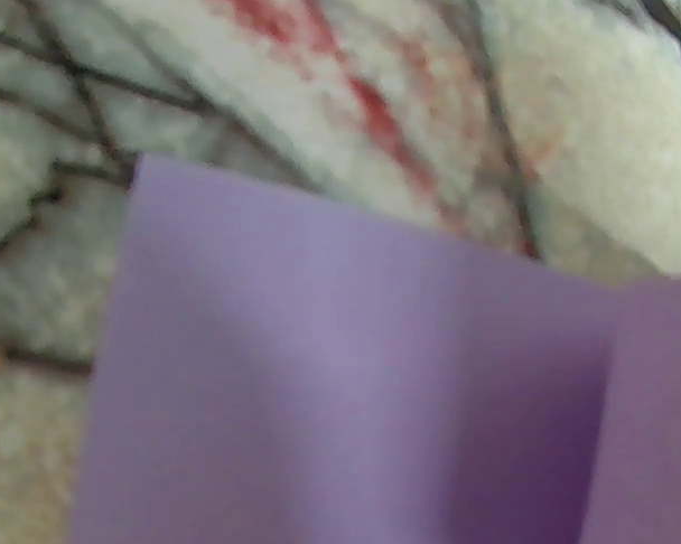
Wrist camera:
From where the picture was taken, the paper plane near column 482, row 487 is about 0.092 meters away.
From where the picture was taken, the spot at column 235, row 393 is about 0.079 meters away.
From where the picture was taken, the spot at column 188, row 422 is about 0.077 meters away.
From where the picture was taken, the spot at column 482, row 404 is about 0.091 meters away.
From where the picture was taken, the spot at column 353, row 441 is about 0.084 meters away.
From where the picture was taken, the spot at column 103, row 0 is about 0.070 meters away.
